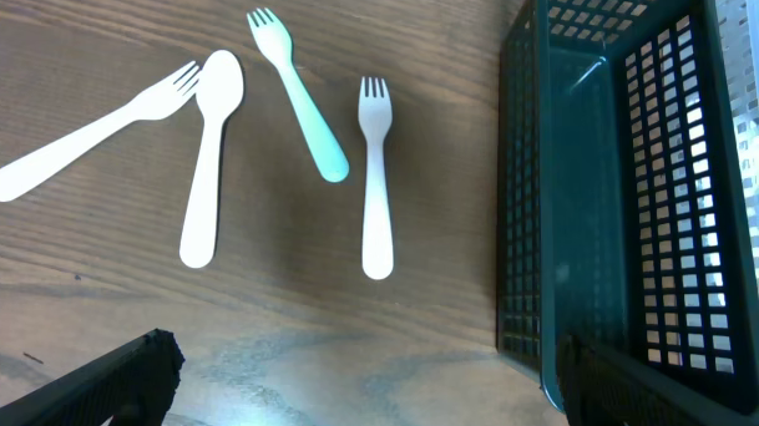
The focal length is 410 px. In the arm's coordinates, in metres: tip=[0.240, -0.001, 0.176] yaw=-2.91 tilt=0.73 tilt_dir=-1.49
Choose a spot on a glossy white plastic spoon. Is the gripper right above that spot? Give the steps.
Glossy white plastic spoon: pixel (219, 87)
Going straight down, the gripper lands at: (324, 331)
Gap right in the image ≈ -0.084 m
Gap up in the image ≈ 0.176 m
Image right, in the arm's axes = (cos(yaw), sin(yaw)) = (cos(-2.91), sin(-2.91)) = (-0.973, -0.230)
Image up, in the arm's axes = (-sin(yaw), cos(yaw)) = (0.230, -0.973)
Move = gap right · image right + gap up · image up = -0.084 · (-0.973, -0.230) + 0.176 · (0.230, -0.973) = (0.122, -0.152) m
Target = tip + move = (0.240, -0.001) + (0.122, -0.152) = (0.362, -0.153) m
Distance to move = √(0.122² + (-0.152)²) = 0.195 m
Lined up (within 0.02 m)? 0.195 ≥ 0.02, so no
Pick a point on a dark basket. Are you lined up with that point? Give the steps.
Dark basket: pixel (625, 260)
Going straight down, the gripper lands at: (324, 331)
Gap right in the image ≈ 0.229 m
Gap up in the image ≈ 0.052 m
Image right, in the arm's axes = (cos(yaw), sin(yaw)) = (cos(-2.91), sin(-2.91)) = (-0.973, -0.230)
Image up, in the arm's axes = (-sin(yaw), cos(yaw)) = (0.230, -0.973)
Move = gap right · image right + gap up · image up = 0.229 · (-0.973, -0.230) + 0.052 · (0.230, -0.973) = (-0.211, -0.103) m
Target = tip + move = (0.240, -0.001) + (-0.211, -0.103) = (0.029, -0.104) m
Distance to move = √((-0.211)² + (-0.103)²) = 0.235 m
Lined up (within 0.02 m)? 0.235 ≥ 0.02, so no
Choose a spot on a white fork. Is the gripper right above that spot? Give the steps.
White fork: pixel (375, 112)
Going straight down, the gripper lands at: (324, 331)
Gap right in the image ≈ 0.034 m
Gap up in the image ≈ 0.163 m
Image right, in the arm's axes = (cos(yaw), sin(yaw)) = (cos(-2.91), sin(-2.91)) = (-0.973, -0.230)
Image up, in the arm's axes = (-sin(yaw), cos(yaw)) = (0.230, -0.973)
Move = gap right · image right + gap up · image up = 0.034 · (-0.973, -0.230) + 0.163 · (0.230, -0.973) = (0.004, -0.166) m
Target = tip + move = (0.240, -0.001) + (0.004, -0.166) = (0.244, -0.167) m
Distance to move = √(0.004² + (-0.166)²) = 0.166 m
Lined up (within 0.02 m)? 0.166 ≥ 0.02, so no
